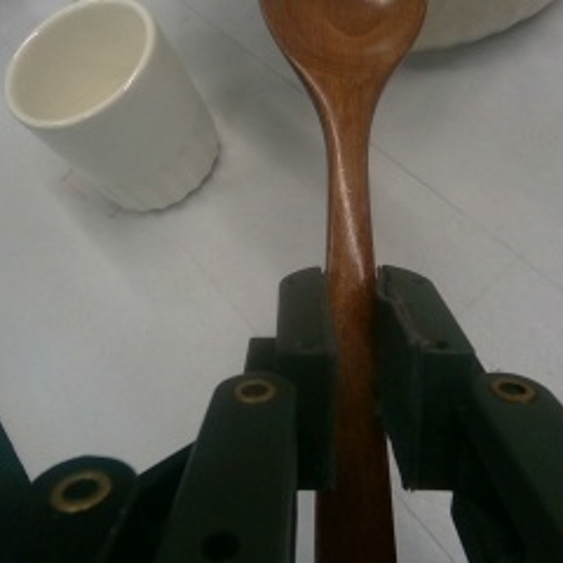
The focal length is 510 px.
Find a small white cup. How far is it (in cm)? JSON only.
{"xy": [113, 99], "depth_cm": 17.6}
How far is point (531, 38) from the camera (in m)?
0.223
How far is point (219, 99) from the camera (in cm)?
25.6
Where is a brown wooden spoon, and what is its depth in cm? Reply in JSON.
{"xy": [350, 165], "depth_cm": 11.2}
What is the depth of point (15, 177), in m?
0.273
